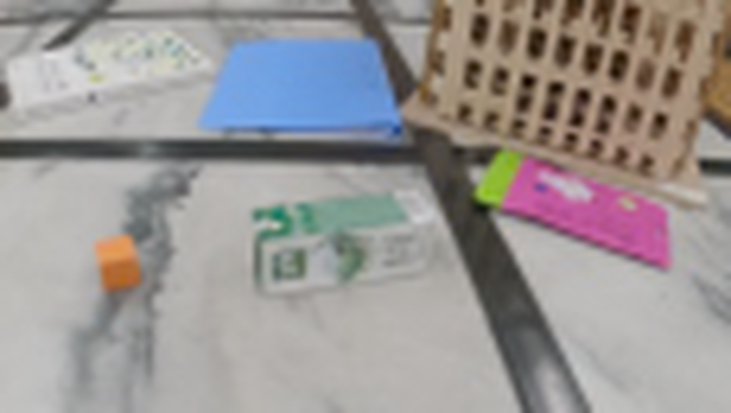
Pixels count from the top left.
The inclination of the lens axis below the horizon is 34 deg.
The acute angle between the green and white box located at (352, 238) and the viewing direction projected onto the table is 67 deg.
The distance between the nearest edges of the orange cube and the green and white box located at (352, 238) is 0.088 m.
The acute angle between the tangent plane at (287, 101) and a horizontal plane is 3 deg.
